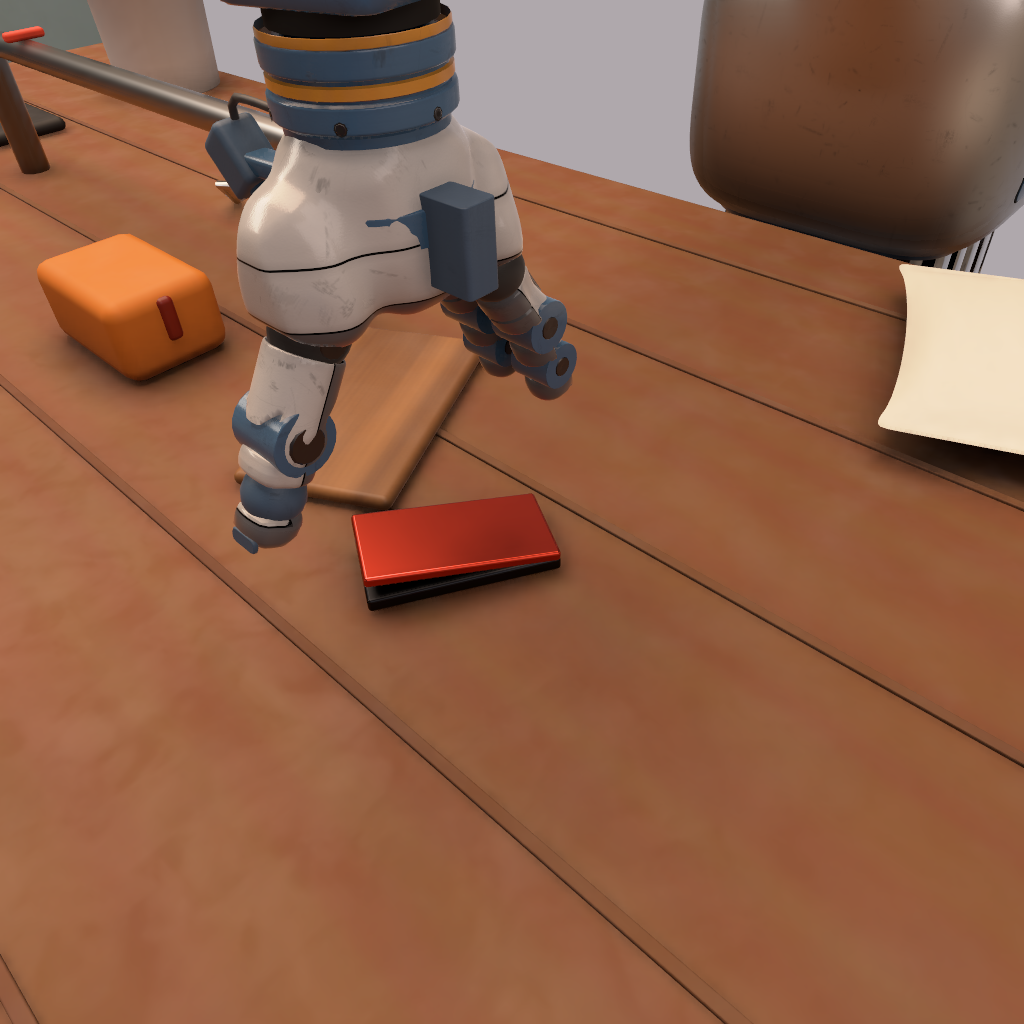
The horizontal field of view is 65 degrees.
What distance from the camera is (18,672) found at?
1.246ft

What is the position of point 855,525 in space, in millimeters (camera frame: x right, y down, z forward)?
(184, 7, 433)

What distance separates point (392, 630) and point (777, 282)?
1.439ft

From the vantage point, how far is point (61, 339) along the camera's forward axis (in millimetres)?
614

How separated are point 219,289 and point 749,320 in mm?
425

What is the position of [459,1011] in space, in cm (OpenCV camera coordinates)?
(-1.7, 16.6, 26.8)

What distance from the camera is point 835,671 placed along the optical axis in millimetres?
364

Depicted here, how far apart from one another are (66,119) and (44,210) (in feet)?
1.085

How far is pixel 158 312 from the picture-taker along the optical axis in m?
0.543

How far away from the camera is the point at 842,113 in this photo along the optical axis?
755 mm

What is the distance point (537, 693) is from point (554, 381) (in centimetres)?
13.9

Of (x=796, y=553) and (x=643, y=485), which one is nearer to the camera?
(x=796, y=553)

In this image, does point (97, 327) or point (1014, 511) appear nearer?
point (1014, 511)

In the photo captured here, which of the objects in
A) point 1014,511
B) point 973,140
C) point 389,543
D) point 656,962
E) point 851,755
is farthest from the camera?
point 973,140

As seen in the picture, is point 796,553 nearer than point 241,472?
Yes

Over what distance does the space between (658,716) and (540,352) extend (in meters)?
0.164

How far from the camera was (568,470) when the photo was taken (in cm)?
47.6

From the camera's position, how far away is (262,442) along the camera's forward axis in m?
0.278

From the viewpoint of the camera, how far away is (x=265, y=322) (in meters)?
0.265

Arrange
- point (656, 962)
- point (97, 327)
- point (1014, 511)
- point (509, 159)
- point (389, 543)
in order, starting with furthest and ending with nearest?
point (509, 159) > point (97, 327) > point (1014, 511) > point (389, 543) > point (656, 962)

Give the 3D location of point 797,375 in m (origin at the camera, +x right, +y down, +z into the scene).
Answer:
(0.192, -0.092, 0.542)

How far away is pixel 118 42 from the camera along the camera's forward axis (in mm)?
1043

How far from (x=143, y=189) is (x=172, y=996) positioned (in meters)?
0.805
